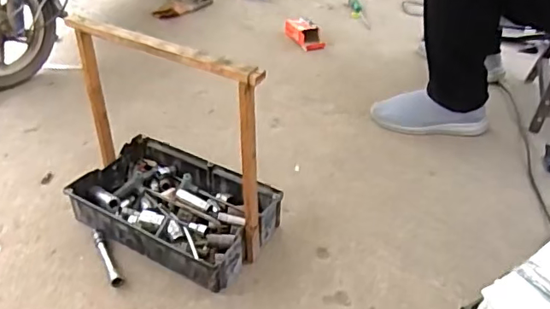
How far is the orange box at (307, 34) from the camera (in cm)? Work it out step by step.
Edges: (288, 19), (323, 48)
Actual size ≈ 14.0 cm
Size in pixels = √((323 - 288)² + (48 - 19)²) = 45 px
Focal length ≈ 530 px
Depth = focal length × actual size / size in pixels = 530 × 14.0 / 45 = 164.9 cm
